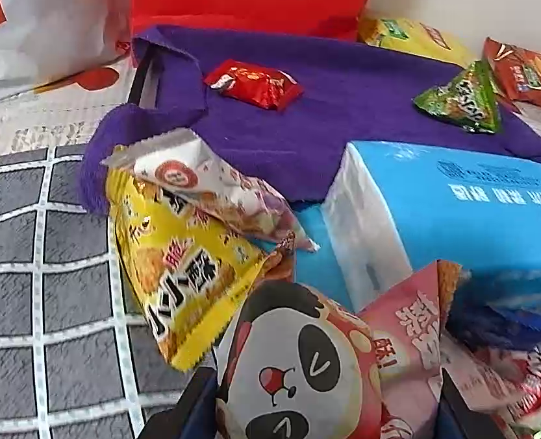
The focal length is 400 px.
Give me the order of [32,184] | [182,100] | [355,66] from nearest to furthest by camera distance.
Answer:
[32,184] → [182,100] → [355,66]

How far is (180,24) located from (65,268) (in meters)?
0.25

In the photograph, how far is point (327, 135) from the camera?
0.29 meters

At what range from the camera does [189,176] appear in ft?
0.43

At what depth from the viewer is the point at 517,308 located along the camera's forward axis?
7.59 inches

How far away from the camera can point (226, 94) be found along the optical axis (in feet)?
1.00

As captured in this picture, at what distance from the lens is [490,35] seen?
0.51m

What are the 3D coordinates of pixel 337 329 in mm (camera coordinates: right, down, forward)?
(16, 26, 93)

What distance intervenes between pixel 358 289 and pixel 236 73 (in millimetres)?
196

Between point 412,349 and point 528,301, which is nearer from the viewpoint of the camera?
point 412,349

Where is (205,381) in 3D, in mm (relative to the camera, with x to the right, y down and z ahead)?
(-18, 41, 97)

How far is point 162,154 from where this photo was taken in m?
0.13

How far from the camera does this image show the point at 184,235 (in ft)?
0.51

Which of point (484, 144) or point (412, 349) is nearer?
point (412, 349)

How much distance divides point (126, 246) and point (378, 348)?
0.11 meters

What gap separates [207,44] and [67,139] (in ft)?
0.50

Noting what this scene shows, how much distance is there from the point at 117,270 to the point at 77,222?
43mm

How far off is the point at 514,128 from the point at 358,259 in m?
0.25

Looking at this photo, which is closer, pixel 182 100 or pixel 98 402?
pixel 98 402

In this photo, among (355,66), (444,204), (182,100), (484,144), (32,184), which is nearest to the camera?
(444,204)

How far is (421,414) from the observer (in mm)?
85

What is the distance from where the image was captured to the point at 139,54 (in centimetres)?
33.0

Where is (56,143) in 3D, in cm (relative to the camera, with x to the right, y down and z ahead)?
(-15.3, -5.8, 25.4)
